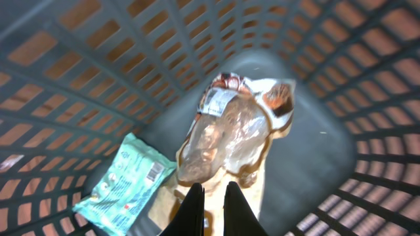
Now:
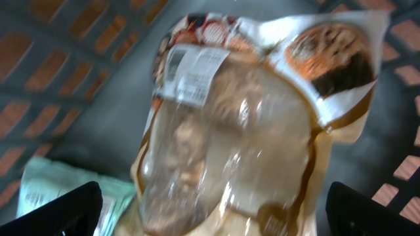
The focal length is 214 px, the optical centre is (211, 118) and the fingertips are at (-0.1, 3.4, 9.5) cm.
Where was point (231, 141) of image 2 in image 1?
[231, 135]
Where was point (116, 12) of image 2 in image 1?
[194, 68]
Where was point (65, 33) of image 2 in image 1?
[172, 75]
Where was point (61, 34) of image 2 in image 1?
[171, 75]
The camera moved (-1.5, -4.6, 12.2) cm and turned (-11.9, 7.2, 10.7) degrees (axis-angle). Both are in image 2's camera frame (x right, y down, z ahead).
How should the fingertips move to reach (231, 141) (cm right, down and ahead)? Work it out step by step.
Match in image 1: (231, 135)
Lens distortion: small
With the camera's turn undone = (231, 135) rotated by (11.9, -7.2, -10.7) degrees = (203, 89)
Shift in y = 89 − 141 = -52 px
Pixels from centre = 89 − 118 = -29 px
Depth = (focal length × move down − pixels from centre × move ahead) / shift = (214 × (-4.6) − (-29) × 12.2) / (-52) = (-984.4 − (-353.8)) / (-52) = -630.6 / (-52) = 12.1 cm
Right of the camera = (x − centre x) × depth / focal length = (231 − 211) × 12.1 / 214 = 1.1 cm
Down from the camera = (y − centre y) × depth / focal length = (141 − 118) × 12.1 / 214 = 1.3 cm
From the fingertips = (right, down, depth) − fingertips = (1.1, 1.3, 12.1) − (-0.1, 3.4, 9.5) = (1.2, -2.1, 2.6) cm
If I closed now, would that point be between the fingertips? no
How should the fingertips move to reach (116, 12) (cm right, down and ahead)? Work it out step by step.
Match in image 1: (194, 68)
Lens distortion: small
With the camera's turn undone = (194, 68) rotated by (11.9, -7.2, -10.7) degrees = (150, 24)
Shift in x = 150 − 116 = 34 px
Pixels from centre = 150 − 211 = -61 px
Depth = (focal length × move right − pixels from centre × move ahead) / shift = (214 × (-1.5) − (-61) × 12.2) / 34 = (-321 − (-744.2)) / 34 = 423.2 / 34 = 12.4 cm
Right of the camera ≈ -5.5 cm
Down from the camera ≈ -6.3 cm
From the fingertips = (right, down, depth) − fingertips = (-5.5, -6.3, 12.4) − (-0.1, 3.4, 9.5) = (-5.4, -9.7, 2.9) cm
If I closed now, would that point be between the fingertips? no
